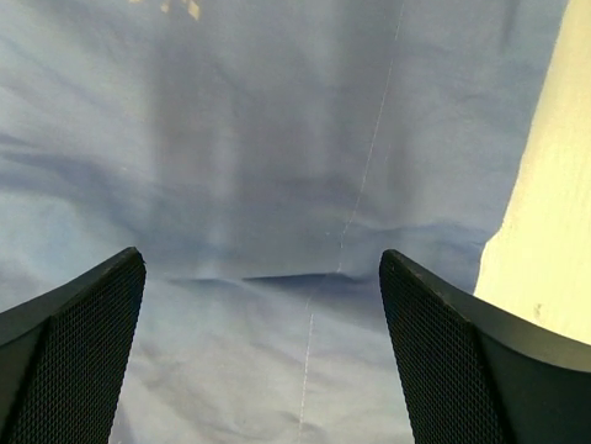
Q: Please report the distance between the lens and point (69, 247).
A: around 0.187 m
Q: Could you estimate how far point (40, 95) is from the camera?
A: around 0.171 m
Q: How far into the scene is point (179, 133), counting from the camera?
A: around 0.172 m
